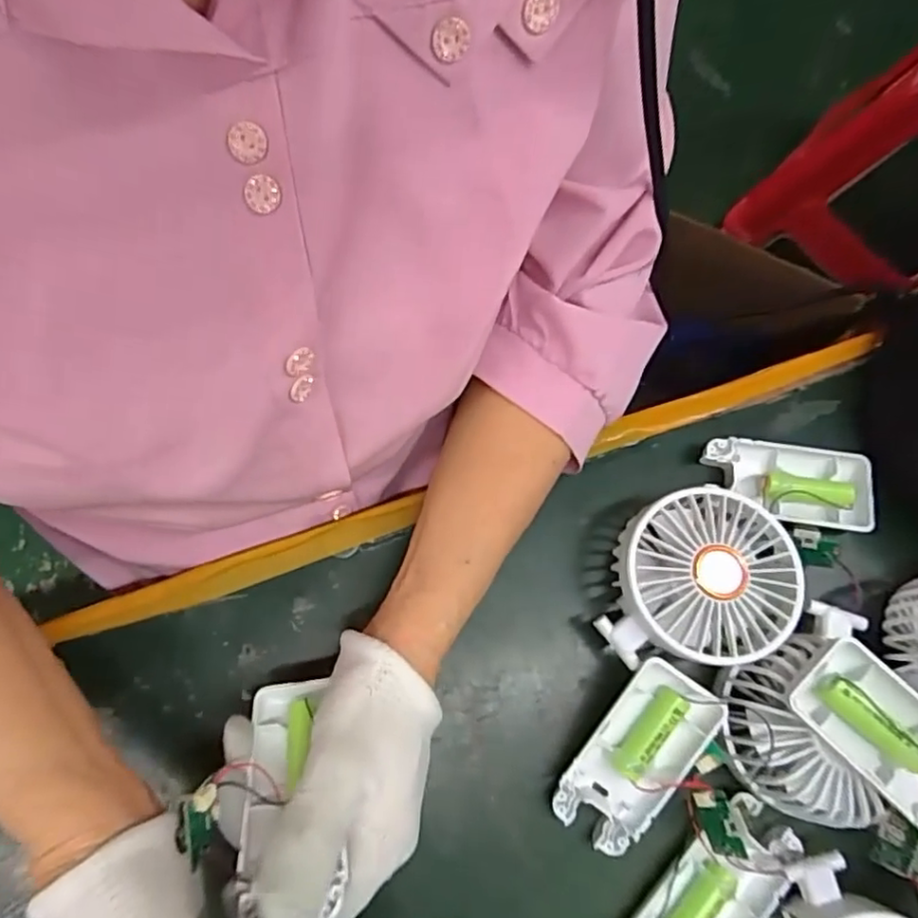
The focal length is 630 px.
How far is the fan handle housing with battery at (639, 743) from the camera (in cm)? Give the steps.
Edge pixels: (706, 689), (592, 846)
True span ≈ 9.8 cm
Apparent span = √((706 - 592)² + (846 - 689)²) = 194 px
Distance from the camera = focal length · true span / apparent span = 630 · 9.8 / 194 = 31.8 cm
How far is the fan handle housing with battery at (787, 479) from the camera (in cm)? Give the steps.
Edge pixels: (698, 460), (872, 483)
True span ≈ 10.2 cm
Apparent span = √((872 - 698)² + (483 - 460)²) = 176 px
Distance from the camera = focal length · true span / apparent span = 630 · 10.2 / 176 = 36.5 cm
